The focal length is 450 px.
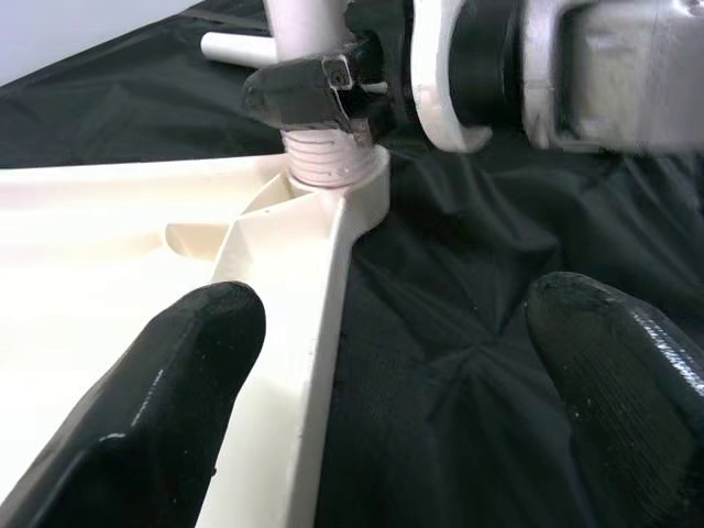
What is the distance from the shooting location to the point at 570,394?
0.269ft

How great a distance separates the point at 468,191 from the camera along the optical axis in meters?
0.26

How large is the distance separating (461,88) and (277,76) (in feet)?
0.24

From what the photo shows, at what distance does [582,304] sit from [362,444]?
11.4 centimetres

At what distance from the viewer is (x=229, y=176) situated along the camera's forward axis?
0.24 m

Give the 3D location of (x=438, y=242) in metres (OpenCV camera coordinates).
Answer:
(0.045, -0.011, 0.243)

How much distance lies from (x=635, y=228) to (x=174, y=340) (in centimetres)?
23.5

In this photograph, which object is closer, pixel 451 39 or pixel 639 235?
pixel 451 39

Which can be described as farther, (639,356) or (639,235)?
(639,235)

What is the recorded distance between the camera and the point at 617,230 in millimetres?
226

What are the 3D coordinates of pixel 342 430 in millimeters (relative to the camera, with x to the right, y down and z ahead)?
(-5, 65, 171)

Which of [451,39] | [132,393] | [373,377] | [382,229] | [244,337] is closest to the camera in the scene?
[132,393]

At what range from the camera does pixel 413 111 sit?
14.6 centimetres

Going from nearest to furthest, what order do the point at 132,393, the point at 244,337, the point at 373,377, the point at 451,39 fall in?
the point at 132,393, the point at 244,337, the point at 451,39, the point at 373,377

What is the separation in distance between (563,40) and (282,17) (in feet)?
0.34

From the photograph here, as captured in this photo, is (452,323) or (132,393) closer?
(132,393)

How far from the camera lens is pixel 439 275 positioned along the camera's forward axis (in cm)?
22.6

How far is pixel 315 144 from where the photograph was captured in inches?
8.09

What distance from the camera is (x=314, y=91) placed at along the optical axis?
0.16 metres

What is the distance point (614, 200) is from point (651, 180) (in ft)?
0.10

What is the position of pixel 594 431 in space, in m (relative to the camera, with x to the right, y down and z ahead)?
(0.040, 0.028, 0.074)

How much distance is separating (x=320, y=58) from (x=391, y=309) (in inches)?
4.55

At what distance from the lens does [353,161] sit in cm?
21.6
